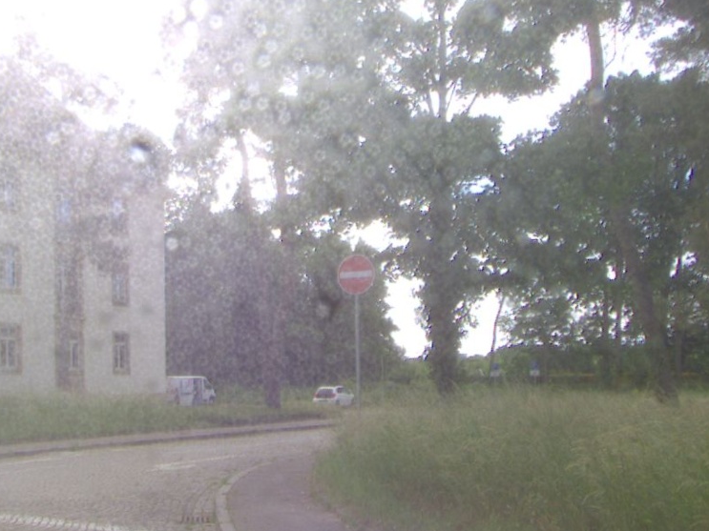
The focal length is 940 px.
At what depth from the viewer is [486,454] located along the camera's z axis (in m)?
8.99

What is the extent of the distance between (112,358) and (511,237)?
109ft

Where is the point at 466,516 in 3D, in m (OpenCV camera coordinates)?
(1.00, 2.18, 8.44)

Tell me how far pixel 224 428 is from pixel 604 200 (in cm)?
1546

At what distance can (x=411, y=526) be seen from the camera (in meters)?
8.51

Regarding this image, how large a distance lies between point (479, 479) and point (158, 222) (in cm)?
4582

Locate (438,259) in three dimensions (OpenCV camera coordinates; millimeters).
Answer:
(1648, -89, 19422)

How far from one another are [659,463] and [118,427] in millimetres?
22070

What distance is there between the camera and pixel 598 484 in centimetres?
697

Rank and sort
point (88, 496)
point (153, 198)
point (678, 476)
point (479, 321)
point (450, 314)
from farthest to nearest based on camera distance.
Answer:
point (153, 198) > point (450, 314) > point (479, 321) > point (88, 496) > point (678, 476)

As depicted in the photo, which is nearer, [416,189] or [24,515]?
[24,515]

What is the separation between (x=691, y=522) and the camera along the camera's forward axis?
6.15 m

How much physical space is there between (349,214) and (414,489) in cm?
1065

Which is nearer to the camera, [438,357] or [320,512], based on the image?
[320,512]

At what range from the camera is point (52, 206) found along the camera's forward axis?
44185mm

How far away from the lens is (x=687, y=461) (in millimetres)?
6655

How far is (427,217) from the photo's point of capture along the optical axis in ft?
63.6

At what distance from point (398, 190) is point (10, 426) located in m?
11.4

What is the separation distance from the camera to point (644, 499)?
6.63 meters

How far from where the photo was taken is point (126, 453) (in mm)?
20182

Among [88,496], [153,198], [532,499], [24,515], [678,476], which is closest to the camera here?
[678,476]

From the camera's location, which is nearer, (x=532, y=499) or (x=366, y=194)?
(x=532, y=499)

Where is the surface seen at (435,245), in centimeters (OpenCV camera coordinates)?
(143, -31, 1731)
